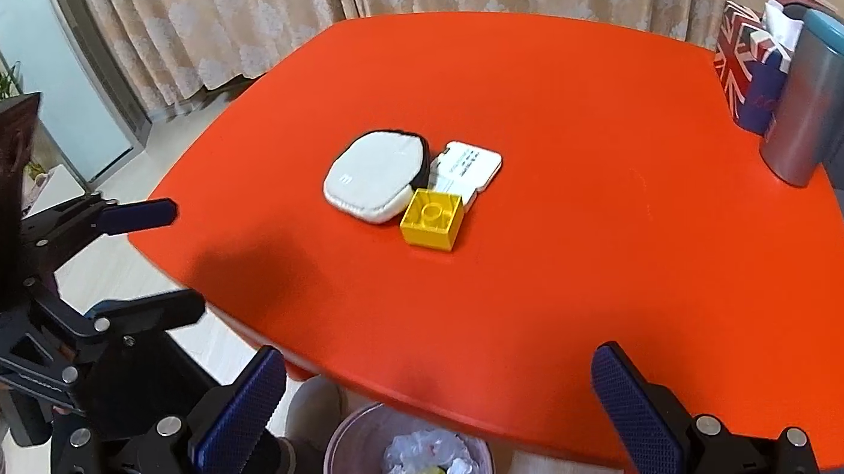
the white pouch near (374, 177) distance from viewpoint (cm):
25.9
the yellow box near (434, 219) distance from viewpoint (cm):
22.8
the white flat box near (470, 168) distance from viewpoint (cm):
26.9
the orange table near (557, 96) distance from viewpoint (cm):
32.1
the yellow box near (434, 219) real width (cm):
3.6
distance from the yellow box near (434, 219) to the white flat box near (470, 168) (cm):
6.4
